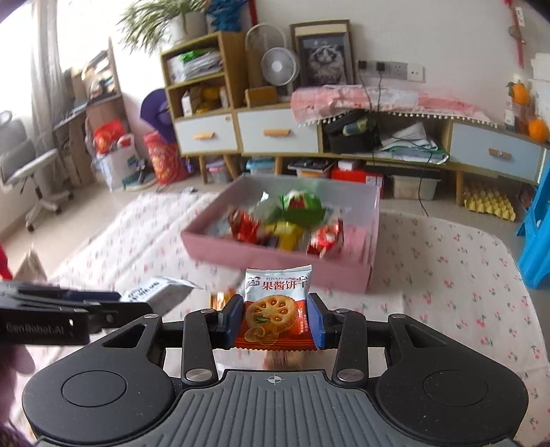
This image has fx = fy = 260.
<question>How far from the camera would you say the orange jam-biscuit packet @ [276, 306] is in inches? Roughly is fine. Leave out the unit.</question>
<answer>5</answer>
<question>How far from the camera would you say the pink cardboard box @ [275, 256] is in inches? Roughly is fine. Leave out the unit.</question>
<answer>11</answer>
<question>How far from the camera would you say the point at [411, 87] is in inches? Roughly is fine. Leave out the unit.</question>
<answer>38</answer>
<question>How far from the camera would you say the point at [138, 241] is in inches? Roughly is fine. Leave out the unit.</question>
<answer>16</answer>
